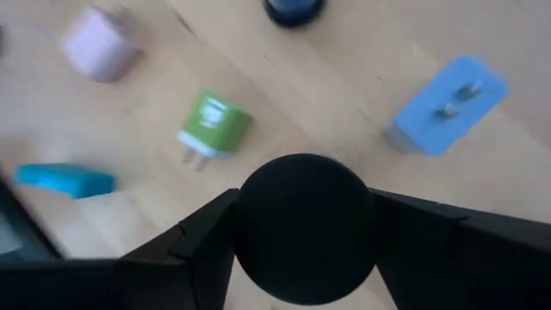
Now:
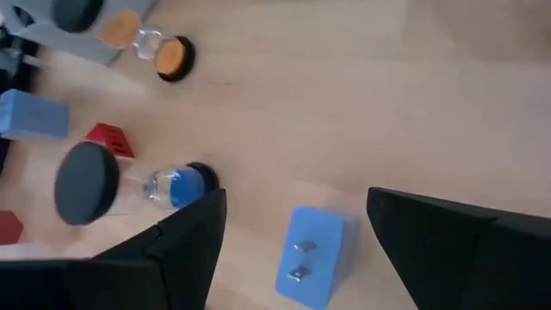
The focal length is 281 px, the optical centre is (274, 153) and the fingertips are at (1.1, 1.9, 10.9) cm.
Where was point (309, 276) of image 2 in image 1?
[452, 119]
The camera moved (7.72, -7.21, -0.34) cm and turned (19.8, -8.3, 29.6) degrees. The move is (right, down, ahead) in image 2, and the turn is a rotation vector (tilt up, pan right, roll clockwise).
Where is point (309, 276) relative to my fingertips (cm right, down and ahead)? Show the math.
Same point in image 1: (452, 119)
Lens distortion: small
Corrected for the turn = (452, 119) rotated by (-19.8, 8.3, -29.6) degrees = (486, 113)
Parallax in x = 486 − 309 = 177 px
Pixels from centre = 486 − 274 = 212 px
Depth = (focal length × move right − pixels from centre × move ahead) ÷ parallax = (281 × 7.72 − 212 × (-0.34)) ÷ 177 = (2169.32 − (-72.08)) ÷ 177 = 2241.4 ÷ 177 = 12.7 cm
Right of the camera = (x − centre x) × depth ÷ focal length = (309 − 274) × 12.7 ÷ 281 = 1.6 cm
Down from the camera = (y − centre y) × depth ÷ focal length = (276 − 153) × 12.7 ÷ 281 = 5.6 cm
From the fingertips = (right, down, depth) − fingertips = (1.6, 5.6, 12.7) − (1.1, 1.9, 10.9) = (0.5, 3.7, 1.8) cm
Between the fingers? no
